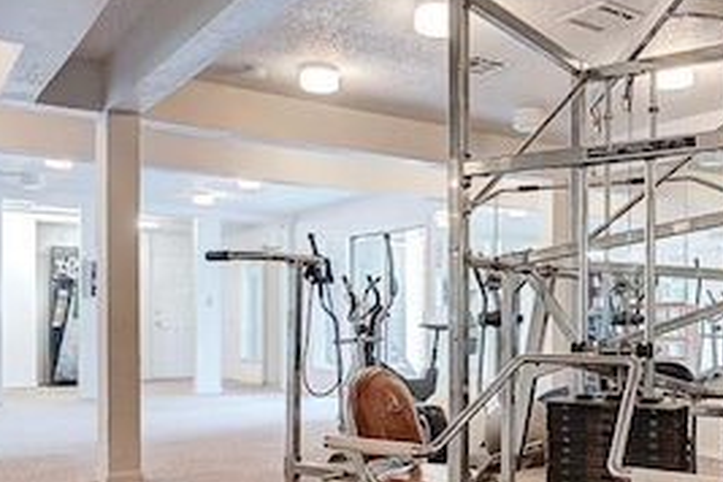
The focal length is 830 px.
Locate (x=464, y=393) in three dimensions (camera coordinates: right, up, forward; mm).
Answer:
(340, -501, 2643)

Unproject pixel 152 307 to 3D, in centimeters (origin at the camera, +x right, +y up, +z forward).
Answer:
(-334, -114, 1401)

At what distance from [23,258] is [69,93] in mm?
8549

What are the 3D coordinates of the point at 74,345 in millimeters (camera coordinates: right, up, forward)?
(-4291, -1638, 13101)

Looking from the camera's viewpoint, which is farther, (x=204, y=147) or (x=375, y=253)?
(x=375, y=253)

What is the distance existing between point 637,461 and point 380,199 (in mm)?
8929

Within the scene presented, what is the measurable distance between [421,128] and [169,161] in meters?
2.40

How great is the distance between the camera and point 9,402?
34.5 feet

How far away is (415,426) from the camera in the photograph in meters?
3.35

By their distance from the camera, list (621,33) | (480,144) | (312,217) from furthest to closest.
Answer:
1. (312,217)
2. (480,144)
3. (621,33)

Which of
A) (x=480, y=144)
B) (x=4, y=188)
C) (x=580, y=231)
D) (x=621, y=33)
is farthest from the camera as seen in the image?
(x=4, y=188)

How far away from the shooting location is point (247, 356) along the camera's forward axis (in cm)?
1381

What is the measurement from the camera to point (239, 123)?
5900 mm

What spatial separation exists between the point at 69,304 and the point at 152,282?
4.51 ft

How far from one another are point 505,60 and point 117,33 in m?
2.20

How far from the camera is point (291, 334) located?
3999mm

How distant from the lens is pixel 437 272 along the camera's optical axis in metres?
9.82

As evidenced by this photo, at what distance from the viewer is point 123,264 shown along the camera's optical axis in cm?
522

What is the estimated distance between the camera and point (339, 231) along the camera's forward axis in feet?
39.4

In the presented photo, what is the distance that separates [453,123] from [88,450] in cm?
496

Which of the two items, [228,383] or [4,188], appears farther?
[228,383]

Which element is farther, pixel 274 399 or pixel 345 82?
pixel 274 399

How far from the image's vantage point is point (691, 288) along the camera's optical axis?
652 cm
